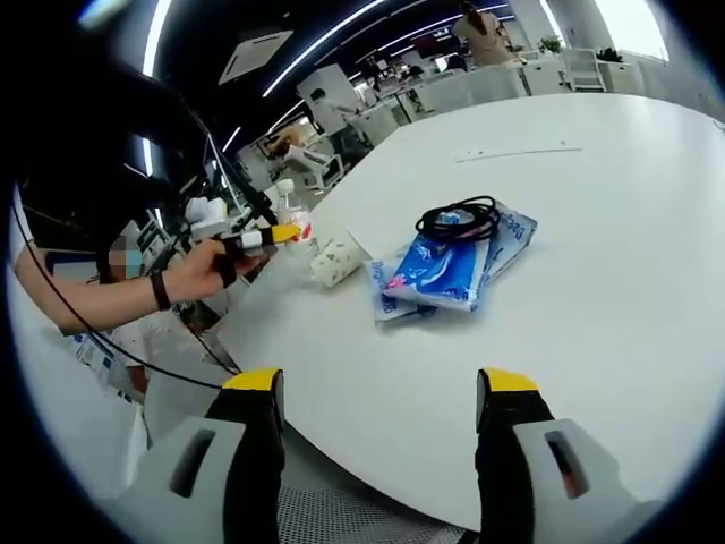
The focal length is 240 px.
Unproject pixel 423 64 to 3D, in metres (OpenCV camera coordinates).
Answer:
(1.108, -4.606, 3.951)

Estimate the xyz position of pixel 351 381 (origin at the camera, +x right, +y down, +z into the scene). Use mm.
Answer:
(-25, 126, 238)

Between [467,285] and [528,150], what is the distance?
36.6 cm

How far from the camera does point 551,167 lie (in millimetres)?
304

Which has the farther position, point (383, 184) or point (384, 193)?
point (383, 184)

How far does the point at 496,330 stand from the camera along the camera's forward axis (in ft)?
0.648

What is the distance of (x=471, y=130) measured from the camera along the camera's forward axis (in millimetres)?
583

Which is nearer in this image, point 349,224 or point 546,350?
point 546,350

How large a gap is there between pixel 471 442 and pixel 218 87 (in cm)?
478.7

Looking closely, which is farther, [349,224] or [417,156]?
[417,156]

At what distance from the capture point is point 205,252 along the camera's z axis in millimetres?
297

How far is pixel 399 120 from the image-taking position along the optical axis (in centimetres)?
347.0

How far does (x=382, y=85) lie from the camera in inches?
117.15

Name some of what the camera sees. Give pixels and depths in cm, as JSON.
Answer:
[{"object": "blue packets", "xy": [448, 270], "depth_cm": 24.8}]

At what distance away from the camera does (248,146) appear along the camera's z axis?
13.877 feet

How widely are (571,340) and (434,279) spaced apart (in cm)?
14.9

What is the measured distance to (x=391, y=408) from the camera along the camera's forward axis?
0.640ft
